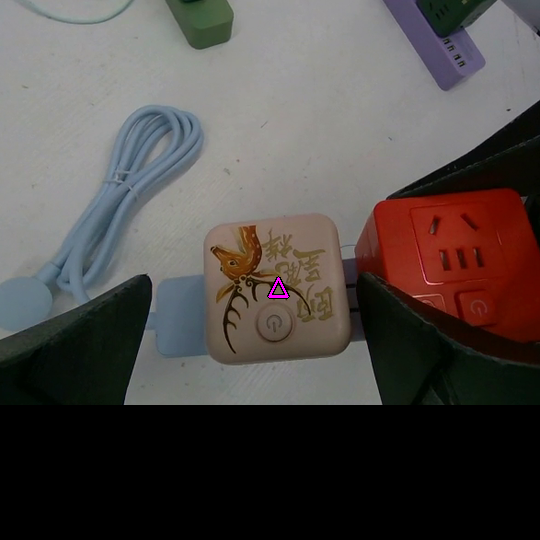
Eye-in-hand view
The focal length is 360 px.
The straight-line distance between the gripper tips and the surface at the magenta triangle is 0.6 in.
